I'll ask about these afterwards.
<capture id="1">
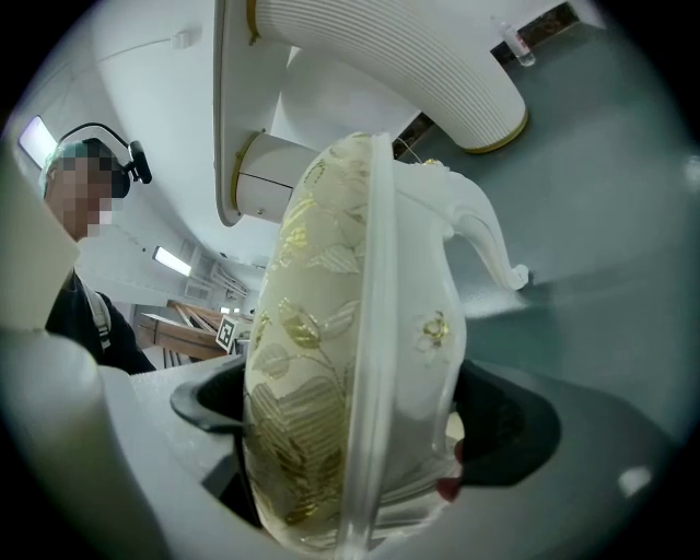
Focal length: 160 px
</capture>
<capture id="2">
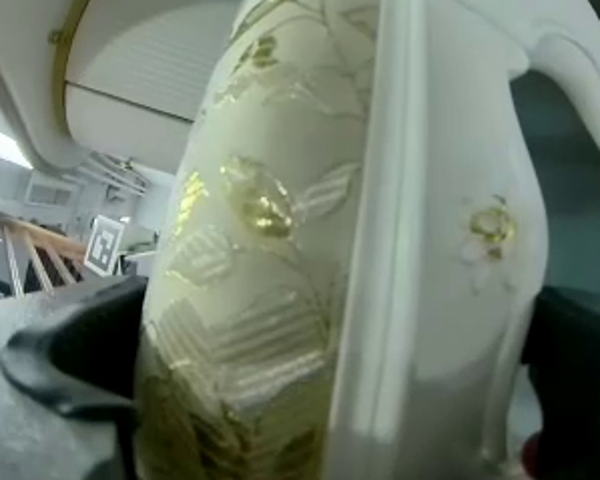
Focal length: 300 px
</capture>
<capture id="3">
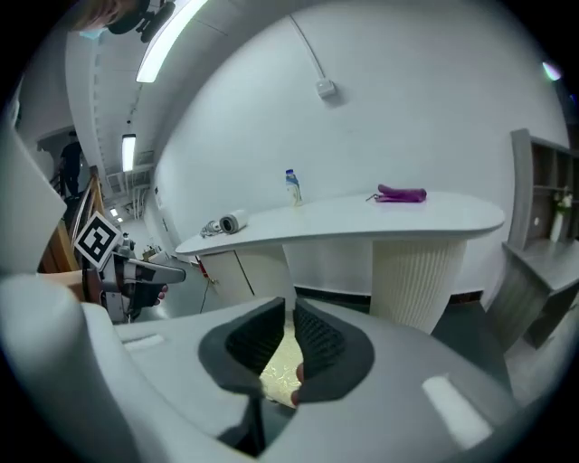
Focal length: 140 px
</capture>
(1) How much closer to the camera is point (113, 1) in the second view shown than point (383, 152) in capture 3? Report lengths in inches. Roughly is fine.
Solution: 8
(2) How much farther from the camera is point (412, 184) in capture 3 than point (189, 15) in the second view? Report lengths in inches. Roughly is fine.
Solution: 6
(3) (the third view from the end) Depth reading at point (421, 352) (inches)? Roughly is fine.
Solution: 3
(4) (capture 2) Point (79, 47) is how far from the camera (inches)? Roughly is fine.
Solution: 14
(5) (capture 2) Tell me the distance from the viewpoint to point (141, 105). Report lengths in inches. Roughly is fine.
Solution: 17
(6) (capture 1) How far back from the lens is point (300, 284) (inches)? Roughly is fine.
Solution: 3
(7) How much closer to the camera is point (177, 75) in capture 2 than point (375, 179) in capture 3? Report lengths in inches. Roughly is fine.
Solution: 8
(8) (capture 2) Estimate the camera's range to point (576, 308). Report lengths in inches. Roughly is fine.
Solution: 3
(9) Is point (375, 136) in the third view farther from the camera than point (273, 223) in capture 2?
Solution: yes
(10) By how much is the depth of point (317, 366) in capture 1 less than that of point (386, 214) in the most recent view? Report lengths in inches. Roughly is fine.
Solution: 9
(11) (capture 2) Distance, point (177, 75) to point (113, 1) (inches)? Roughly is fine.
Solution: 7
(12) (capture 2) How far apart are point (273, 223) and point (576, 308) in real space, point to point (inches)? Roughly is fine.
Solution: 3
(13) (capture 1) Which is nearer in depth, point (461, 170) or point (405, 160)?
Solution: point (461, 170)
